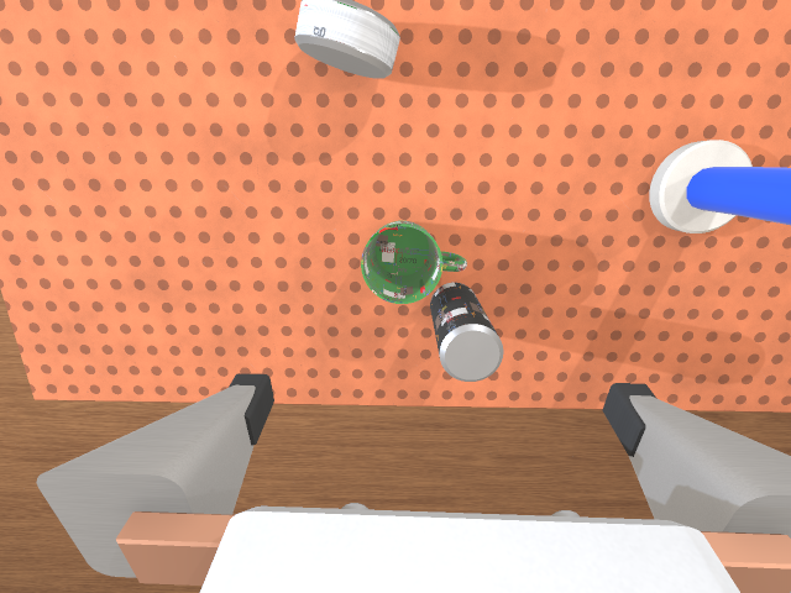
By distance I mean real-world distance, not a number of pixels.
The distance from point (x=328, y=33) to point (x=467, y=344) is 264 mm.
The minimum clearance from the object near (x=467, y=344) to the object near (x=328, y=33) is 209 mm.
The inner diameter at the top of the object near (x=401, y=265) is 71 mm.
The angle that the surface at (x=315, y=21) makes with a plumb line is 62 degrees.
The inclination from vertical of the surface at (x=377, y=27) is 51 degrees.
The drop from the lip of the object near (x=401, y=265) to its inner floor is 74 mm.
